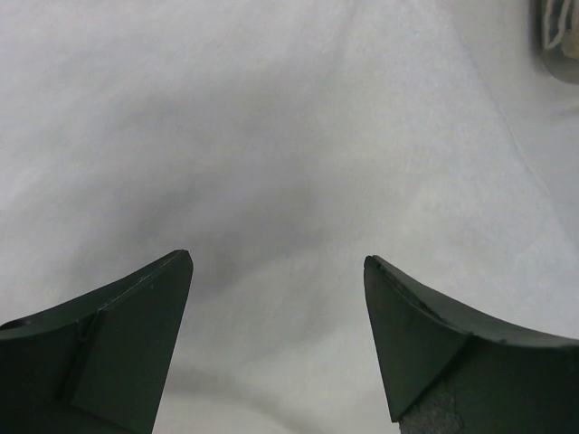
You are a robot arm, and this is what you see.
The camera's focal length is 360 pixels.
Q: Please tell me the depth of pixel (505, 292) as seen from the camera. [m]
A: 0.277 m
Q: What's the distance from my viewpoint to pixel (58, 84) (m)?
A: 0.157 m
Q: closer to camera: pixel (422, 305) or pixel (30, 410)?
A: pixel (30, 410)
